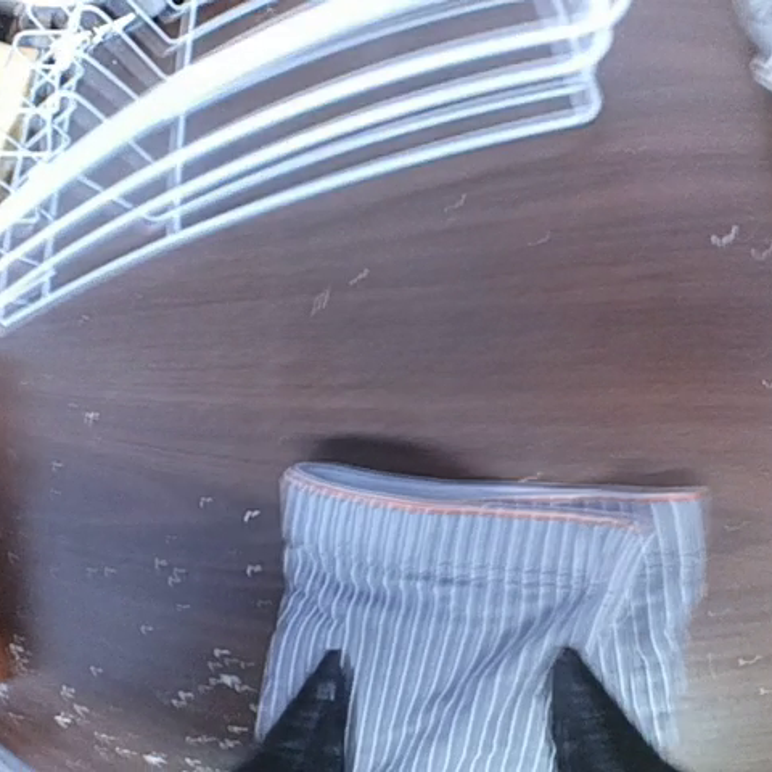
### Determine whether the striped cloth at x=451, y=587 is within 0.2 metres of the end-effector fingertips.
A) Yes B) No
A

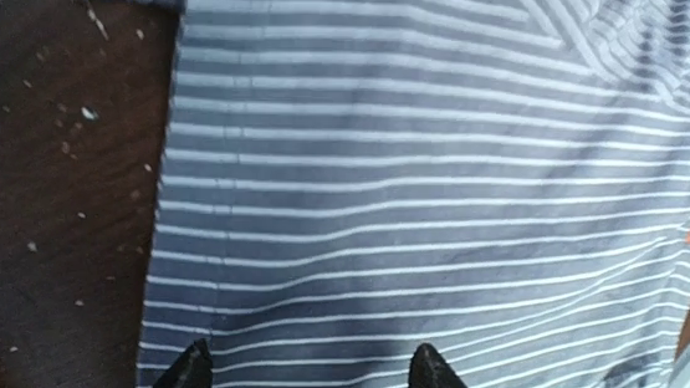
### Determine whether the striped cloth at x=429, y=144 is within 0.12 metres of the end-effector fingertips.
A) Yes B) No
A

